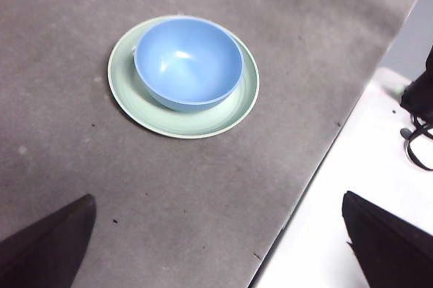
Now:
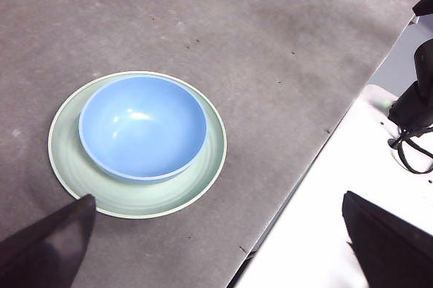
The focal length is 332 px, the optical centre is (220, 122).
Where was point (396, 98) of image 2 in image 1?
[409, 82]
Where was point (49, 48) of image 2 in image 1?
[45, 52]
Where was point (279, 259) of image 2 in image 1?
[293, 262]
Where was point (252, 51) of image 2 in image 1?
[257, 40]
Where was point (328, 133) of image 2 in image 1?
[339, 126]
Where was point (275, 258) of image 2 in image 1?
[290, 262]
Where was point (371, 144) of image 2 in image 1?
[383, 134]
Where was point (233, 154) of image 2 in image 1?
[243, 157]
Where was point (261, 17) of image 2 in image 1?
out of view
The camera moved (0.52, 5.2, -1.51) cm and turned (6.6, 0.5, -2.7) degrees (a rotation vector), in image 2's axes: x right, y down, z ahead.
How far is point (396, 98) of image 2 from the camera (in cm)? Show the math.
Match in image 1: (409, 82)
Lens distortion: small
Corrected for the turn = (409, 82) rotated by (-6.6, -0.5, 2.7) degrees = (405, 129)
Disparity in y = 129 - 98 = 31 px
Pixels from centre = 129 - 122 = 7 px
Depth = (focal length · move down - pixels from centre · move ahead) / disparity = (332 · 5.2 - 7 · (-1.51)) / 31 = (1726.4 - (-10.57)) / 31 = 1736.97 / 31 = 56.0 cm
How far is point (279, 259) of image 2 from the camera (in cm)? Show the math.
Match in image 1: (293, 262)
Lens distortion: small
Corrected for the turn = (293, 262) rotated by (-6.6, -0.5, 2.7) degrees = (286, 313)
Disparity in y = 313 - 259 = 54 px
Pixels from centre = 313 - 122 = 191 px
Depth = (focal length · move down - pixels from centre · move ahead) / disparity = (332 · 5.2 - 191 · (-1.51)) / 54 = (1726.4 - (-288.41)) / 54 = 2014.81 / 54 = 37.3 cm
